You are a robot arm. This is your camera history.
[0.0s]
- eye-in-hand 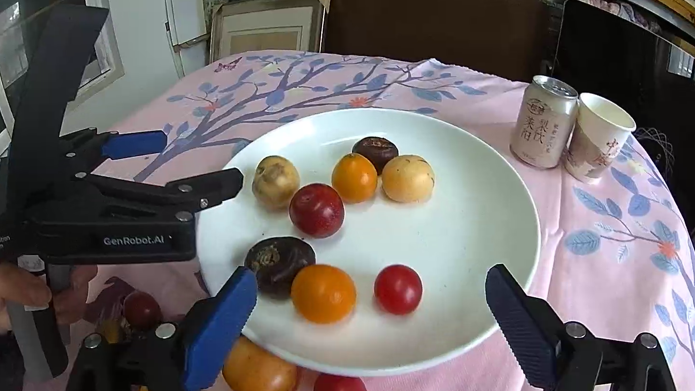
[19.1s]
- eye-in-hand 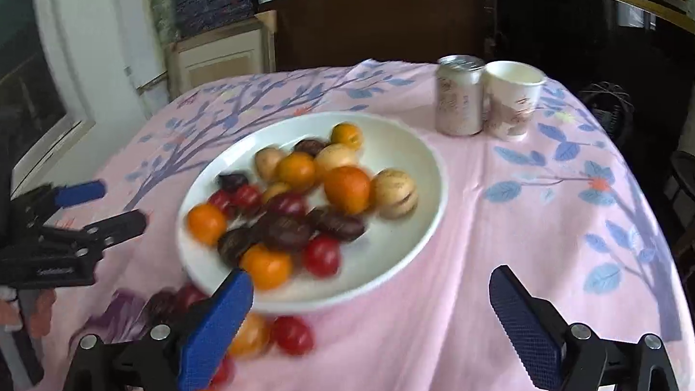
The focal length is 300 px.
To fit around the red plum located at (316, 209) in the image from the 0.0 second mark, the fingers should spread 1.5in.
